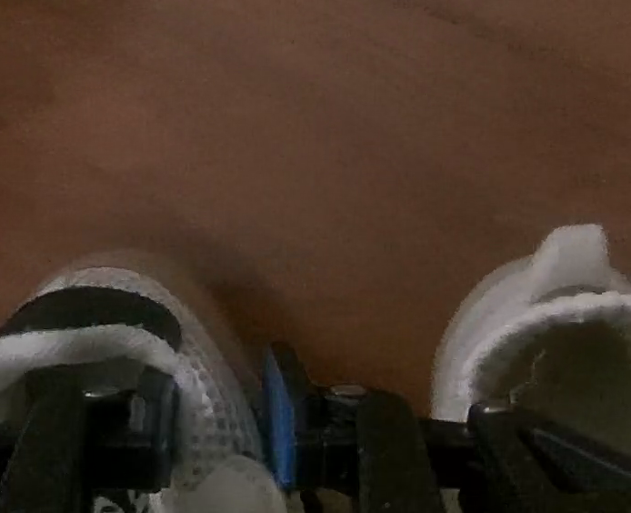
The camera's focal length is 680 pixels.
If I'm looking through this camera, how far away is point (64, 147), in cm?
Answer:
19.5 cm
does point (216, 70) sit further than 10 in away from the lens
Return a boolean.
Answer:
false
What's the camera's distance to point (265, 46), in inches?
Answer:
7.2 in
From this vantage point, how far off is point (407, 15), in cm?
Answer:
17.2 cm
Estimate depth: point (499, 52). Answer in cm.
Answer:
16.3 cm
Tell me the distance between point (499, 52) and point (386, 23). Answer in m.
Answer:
0.032 m
